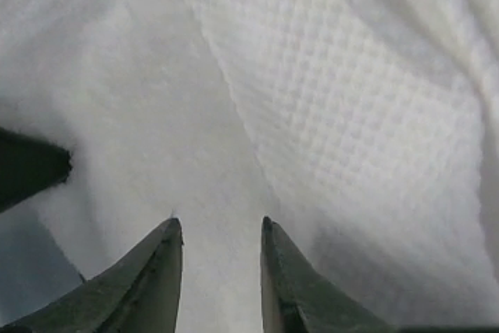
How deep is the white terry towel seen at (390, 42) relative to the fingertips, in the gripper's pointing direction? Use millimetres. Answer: around 34 millimeters
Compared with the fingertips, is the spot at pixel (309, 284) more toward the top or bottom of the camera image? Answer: bottom
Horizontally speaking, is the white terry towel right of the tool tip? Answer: yes
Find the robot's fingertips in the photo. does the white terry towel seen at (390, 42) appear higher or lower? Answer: higher
